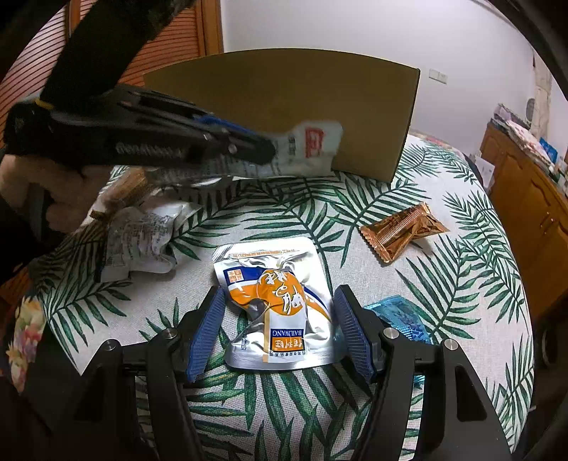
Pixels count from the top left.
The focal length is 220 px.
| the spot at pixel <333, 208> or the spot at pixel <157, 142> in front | The spot at pixel <157, 142>. |
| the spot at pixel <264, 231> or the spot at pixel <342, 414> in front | The spot at pixel <342, 414>. |
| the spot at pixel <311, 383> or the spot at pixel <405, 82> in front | The spot at pixel <311, 383>. |
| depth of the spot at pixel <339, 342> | 103 millimetres. |
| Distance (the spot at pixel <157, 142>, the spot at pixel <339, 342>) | 130 millimetres. |
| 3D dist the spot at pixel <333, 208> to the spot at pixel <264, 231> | 62 millimetres. |
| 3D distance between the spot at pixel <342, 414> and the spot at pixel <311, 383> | 25 millimetres. |
